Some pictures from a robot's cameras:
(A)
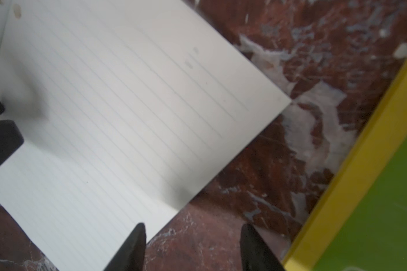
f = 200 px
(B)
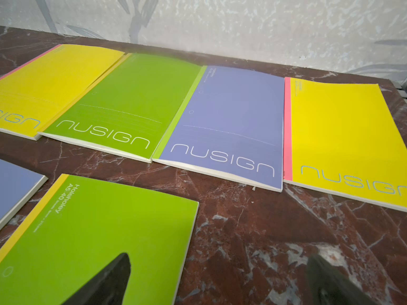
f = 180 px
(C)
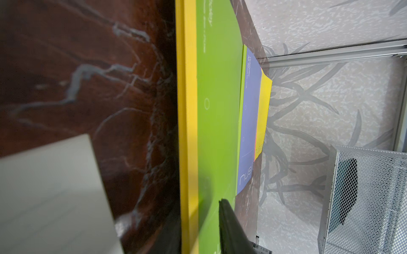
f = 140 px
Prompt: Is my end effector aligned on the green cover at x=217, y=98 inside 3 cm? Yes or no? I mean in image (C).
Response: no

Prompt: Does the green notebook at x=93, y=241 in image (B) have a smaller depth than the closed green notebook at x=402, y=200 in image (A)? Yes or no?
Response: no

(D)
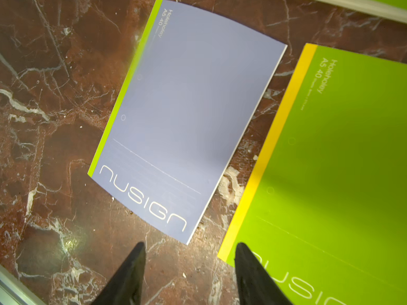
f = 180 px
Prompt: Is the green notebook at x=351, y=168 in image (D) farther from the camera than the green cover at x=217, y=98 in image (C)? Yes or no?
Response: yes

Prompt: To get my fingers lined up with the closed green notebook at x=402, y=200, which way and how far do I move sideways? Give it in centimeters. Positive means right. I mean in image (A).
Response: 7.9

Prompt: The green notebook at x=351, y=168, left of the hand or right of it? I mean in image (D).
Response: right

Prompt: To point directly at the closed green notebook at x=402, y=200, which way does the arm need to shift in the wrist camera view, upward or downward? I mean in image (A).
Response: up

